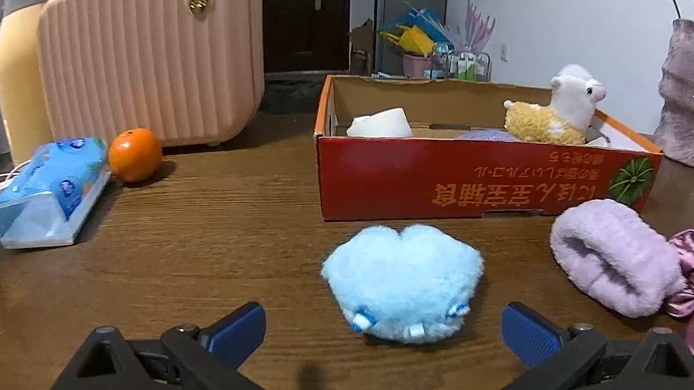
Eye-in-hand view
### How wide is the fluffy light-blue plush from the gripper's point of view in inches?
around 3.3 in

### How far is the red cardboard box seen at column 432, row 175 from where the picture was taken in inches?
around 10.7 in

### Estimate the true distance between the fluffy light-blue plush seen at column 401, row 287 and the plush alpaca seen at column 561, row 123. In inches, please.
around 12.3 in

